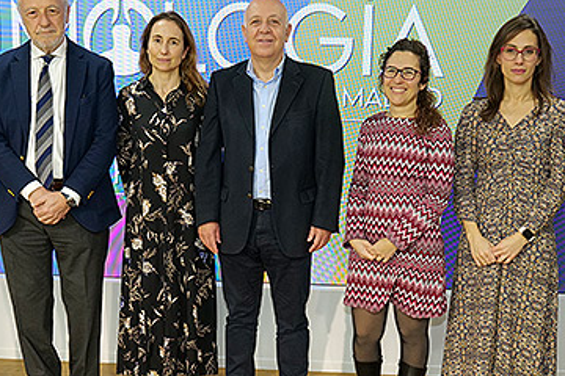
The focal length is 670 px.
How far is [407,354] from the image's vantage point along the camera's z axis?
296cm

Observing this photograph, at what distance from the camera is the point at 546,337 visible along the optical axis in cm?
272

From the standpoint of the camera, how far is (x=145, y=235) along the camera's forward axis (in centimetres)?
300

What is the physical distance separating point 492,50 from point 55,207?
192 cm

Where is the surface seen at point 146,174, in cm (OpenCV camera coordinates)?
(-60, -6, 296)

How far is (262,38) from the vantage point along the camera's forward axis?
2796 millimetres

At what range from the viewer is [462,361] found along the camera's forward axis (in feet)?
9.26

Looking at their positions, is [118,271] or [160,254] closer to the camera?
[160,254]

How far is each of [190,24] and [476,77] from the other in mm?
1627

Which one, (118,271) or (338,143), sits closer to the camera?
(338,143)

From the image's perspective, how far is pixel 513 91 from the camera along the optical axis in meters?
2.74

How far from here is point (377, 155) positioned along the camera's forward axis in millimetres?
2827

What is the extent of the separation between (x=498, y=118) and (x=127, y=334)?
190 centimetres

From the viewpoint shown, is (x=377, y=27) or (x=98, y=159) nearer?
(x=98, y=159)

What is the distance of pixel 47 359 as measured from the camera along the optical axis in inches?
120

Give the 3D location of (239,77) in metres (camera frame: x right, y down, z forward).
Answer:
(-0.18, -0.47, 2.86)

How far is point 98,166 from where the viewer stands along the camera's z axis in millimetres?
2864

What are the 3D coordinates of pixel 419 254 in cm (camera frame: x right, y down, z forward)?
(58, 28, 281)

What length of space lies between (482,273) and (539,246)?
0.81 feet

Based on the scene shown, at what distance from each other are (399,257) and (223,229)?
760 millimetres

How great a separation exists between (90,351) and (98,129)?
1.01m
